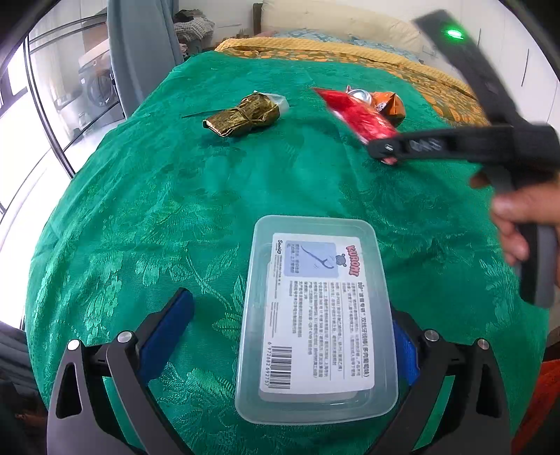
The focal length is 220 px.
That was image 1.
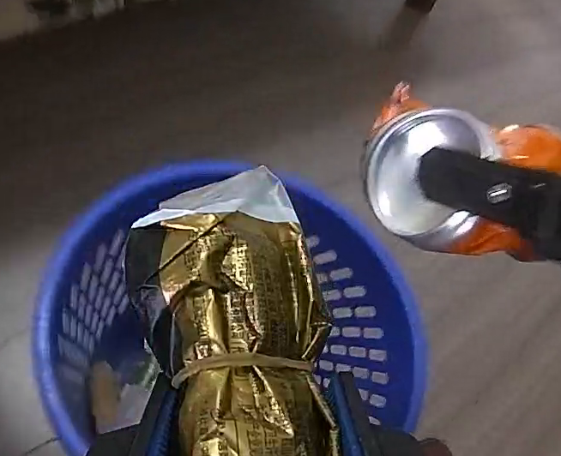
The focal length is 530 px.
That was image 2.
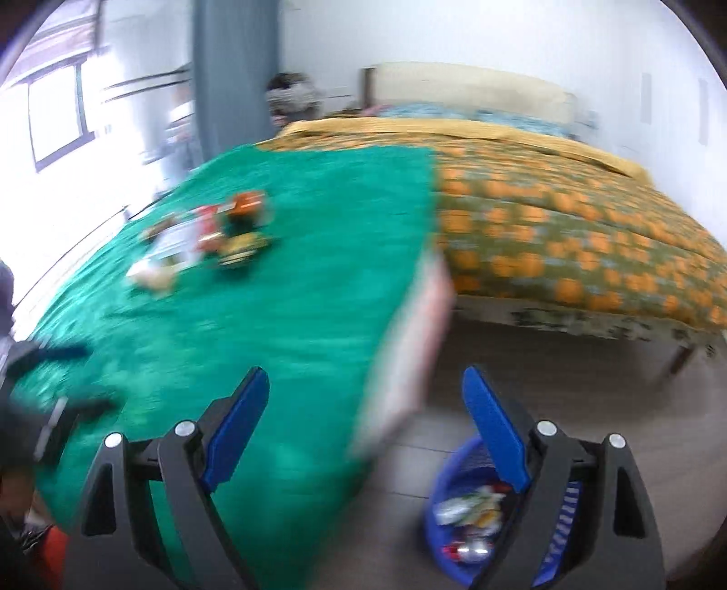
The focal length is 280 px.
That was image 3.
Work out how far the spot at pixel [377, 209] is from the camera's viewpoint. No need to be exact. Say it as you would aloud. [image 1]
fifteen centimetres
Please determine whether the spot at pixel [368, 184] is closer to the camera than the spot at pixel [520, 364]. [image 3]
yes
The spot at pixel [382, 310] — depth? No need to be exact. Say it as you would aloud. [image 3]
twenty-one centimetres
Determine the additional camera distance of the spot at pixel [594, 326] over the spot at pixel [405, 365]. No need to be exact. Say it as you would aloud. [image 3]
thirty-three centimetres
